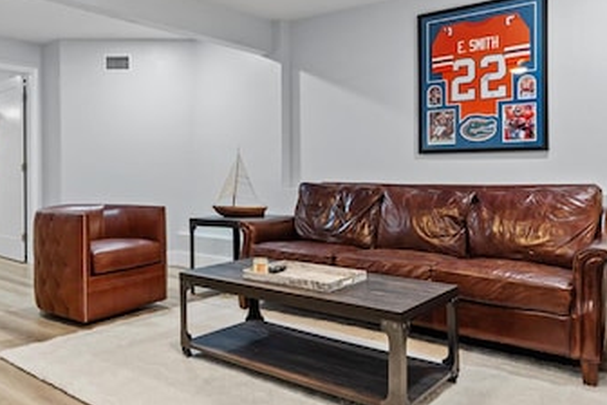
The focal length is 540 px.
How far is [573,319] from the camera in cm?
286

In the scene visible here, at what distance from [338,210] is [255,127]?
5.15 ft

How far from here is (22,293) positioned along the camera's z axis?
164 inches

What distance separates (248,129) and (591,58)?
9.43 feet

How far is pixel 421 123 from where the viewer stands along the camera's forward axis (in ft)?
14.4

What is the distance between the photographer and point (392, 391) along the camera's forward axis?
226 centimetres

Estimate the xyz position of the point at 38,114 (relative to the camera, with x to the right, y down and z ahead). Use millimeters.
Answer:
(-2888, -950, 5491)

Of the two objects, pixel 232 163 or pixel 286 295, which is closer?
pixel 286 295

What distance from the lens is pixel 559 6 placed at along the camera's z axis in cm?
381

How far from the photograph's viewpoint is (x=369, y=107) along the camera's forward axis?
4628mm

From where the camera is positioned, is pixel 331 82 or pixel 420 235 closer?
pixel 420 235

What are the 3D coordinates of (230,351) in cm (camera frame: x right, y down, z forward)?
(-38, 74, 275)

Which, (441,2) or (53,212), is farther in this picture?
(441,2)

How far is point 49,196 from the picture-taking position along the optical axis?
5483 millimetres

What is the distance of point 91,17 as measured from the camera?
14.6 ft

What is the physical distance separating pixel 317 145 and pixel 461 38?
1.47m

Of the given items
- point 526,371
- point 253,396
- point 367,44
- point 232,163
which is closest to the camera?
point 253,396

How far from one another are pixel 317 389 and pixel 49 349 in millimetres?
1514

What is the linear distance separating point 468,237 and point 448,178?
0.73 m

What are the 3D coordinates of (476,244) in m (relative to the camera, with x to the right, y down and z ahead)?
(1.05, 0.25, 3.68)

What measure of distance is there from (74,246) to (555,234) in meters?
2.88

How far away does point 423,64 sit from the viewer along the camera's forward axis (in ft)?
14.2

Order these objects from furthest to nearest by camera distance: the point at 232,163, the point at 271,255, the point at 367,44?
1. the point at 232,163
2. the point at 367,44
3. the point at 271,255
